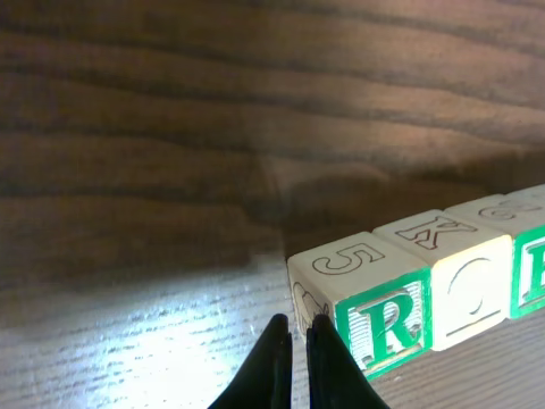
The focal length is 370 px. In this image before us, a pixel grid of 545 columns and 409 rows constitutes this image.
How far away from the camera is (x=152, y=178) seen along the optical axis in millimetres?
97

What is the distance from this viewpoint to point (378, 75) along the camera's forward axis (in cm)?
11.0

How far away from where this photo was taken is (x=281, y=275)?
11.5 centimetres

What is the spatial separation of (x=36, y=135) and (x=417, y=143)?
107 mm

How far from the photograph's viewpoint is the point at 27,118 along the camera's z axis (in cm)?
8.5

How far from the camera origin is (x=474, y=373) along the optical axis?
0.16m

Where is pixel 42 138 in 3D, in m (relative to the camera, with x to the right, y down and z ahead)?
(-0.052, -0.015, 0.087)

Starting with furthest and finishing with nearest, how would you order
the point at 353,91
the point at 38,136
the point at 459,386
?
1. the point at 459,386
2. the point at 353,91
3. the point at 38,136

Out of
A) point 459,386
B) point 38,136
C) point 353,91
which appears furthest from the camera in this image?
point 459,386

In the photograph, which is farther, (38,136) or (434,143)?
(434,143)

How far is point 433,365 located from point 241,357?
0.09 metres

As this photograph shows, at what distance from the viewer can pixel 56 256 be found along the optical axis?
0.09m

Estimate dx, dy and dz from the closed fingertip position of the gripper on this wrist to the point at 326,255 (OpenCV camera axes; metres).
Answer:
(0.011, -0.019, 0.015)

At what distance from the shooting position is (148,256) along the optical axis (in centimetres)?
10.1

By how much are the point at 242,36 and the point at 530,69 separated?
109 millimetres

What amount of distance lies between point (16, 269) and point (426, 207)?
0.401 feet

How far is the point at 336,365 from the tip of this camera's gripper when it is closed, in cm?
2.8

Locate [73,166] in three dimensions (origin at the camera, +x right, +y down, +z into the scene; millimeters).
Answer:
(-47, -9, 90)

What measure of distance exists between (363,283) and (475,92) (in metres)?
0.08

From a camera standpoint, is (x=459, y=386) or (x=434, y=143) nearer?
(x=434, y=143)

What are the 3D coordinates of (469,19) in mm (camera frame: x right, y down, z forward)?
(65, -61, 116)

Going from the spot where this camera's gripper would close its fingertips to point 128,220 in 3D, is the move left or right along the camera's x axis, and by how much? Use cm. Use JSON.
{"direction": "left", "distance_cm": 4.2}

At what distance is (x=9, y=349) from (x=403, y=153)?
0.12 metres

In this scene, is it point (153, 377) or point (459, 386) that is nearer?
point (153, 377)

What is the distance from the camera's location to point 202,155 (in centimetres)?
9.9

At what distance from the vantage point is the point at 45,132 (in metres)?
0.09

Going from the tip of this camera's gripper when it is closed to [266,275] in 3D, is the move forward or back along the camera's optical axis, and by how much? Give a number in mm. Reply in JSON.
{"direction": "forward", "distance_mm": 19}
